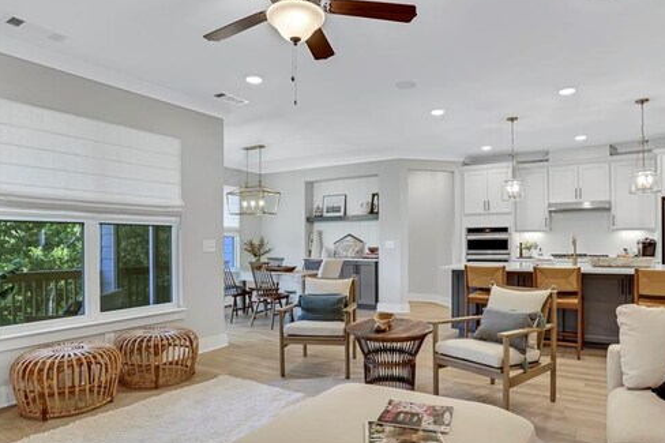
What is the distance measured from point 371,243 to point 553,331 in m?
5.58

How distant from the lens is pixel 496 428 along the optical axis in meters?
1.78

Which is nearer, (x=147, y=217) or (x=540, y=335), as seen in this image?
(x=540, y=335)

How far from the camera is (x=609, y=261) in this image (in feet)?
16.5

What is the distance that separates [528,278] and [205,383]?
3827mm

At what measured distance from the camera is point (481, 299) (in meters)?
5.01

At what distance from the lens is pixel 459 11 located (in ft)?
9.86

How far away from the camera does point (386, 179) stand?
25.7 feet

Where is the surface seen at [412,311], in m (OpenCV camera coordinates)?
(1.39, 1.56, 7.53)

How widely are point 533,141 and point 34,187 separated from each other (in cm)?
642

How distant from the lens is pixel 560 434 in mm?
2724

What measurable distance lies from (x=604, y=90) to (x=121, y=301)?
5.33m

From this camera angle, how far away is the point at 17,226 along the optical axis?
3674 millimetres

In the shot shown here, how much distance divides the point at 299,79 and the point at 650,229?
230 inches

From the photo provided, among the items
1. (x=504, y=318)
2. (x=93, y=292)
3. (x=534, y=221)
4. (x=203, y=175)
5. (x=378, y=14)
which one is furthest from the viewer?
(x=534, y=221)

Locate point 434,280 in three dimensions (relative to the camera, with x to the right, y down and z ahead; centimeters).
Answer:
(197, 114, 842)

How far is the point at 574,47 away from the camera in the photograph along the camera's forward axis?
139 inches

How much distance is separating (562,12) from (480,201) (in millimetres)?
5000

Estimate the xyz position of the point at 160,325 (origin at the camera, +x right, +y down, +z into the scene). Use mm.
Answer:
(-1742, 1054, 4483)

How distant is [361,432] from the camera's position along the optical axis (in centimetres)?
176

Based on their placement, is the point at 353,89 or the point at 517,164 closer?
the point at 353,89

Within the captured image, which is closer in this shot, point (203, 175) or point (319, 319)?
point (319, 319)

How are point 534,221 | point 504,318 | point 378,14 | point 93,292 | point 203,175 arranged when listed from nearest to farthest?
point 378,14, point 504,318, point 93,292, point 203,175, point 534,221
